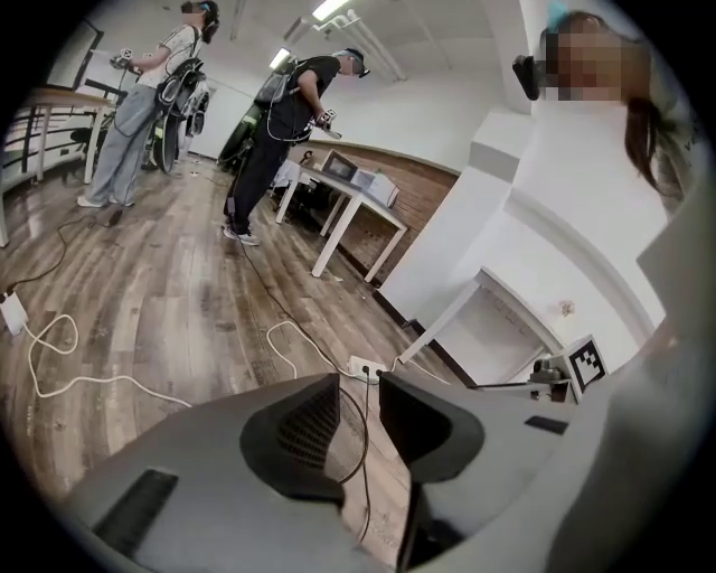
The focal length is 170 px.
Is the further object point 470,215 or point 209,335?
point 470,215

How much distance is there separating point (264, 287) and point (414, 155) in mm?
1895

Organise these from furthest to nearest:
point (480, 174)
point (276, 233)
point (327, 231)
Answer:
point (327, 231), point (276, 233), point (480, 174)

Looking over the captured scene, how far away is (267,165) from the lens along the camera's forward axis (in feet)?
2.90

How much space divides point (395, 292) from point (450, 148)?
1521 millimetres

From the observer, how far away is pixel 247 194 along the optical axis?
94.7 centimetres

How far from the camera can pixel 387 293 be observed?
156.4 centimetres

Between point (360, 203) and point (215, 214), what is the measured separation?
1.36m

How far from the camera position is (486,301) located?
1169mm

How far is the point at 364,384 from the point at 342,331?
33.8 cm

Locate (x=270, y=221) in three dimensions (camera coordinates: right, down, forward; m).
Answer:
(-1.061, -0.794, 1.816)

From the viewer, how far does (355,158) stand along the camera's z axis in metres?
2.19

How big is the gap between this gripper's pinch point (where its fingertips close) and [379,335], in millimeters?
1117

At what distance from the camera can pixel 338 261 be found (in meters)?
1.94

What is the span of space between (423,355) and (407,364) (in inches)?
10.95

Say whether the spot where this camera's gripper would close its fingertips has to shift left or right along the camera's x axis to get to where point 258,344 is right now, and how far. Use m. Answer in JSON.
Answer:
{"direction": "left", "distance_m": 0.422}

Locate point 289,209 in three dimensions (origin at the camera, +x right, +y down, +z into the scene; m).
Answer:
(-1.097, -1.223, 2.423)

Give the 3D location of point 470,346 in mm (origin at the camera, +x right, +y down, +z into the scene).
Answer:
(936, 498, 1225)

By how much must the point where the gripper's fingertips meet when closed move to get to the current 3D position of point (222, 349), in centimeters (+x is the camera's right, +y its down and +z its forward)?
(-51.5, 17.9, 39.5)

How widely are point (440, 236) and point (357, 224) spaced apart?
113.4 centimetres

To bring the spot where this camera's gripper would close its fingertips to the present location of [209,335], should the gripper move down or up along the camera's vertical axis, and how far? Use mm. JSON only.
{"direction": "down", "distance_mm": 132}

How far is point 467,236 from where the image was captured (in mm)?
1145

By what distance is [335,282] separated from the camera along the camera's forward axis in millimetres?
1458

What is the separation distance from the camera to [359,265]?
2.02 metres

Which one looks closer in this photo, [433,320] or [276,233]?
[433,320]

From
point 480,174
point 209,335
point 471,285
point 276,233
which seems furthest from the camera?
point 276,233

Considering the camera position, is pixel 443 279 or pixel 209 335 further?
pixel 443 279
